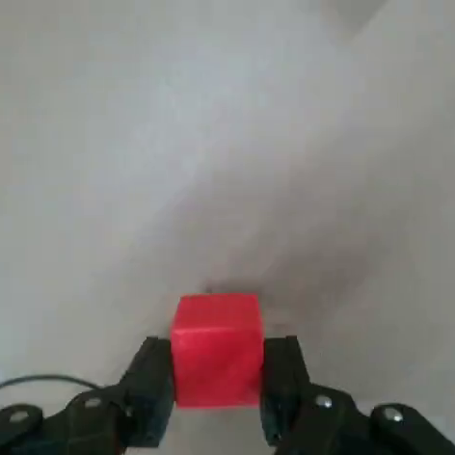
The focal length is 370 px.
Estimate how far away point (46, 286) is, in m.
0.20
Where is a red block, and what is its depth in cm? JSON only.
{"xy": [218, 337], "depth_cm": 12.7}
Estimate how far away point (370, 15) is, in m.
0.18
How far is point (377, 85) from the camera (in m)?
0.19
